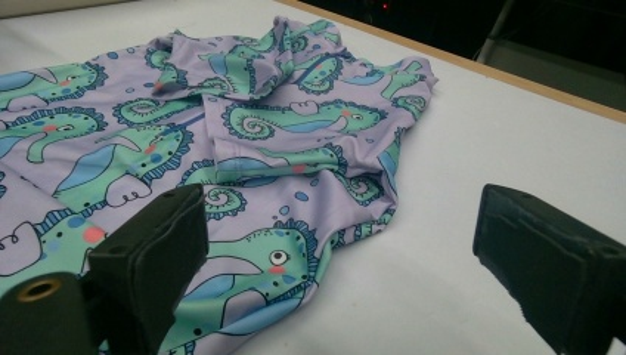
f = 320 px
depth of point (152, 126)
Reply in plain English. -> I'd estimate 8.4 inches.
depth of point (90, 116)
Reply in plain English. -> I'd estimate 8.9 inches.
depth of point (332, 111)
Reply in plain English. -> I'd estimate 10.2 inches.
